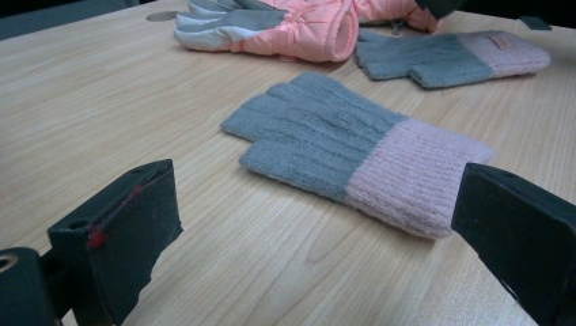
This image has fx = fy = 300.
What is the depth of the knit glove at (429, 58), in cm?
25.2
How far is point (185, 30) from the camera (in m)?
0.311
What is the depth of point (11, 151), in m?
0.200
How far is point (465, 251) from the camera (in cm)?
13.7
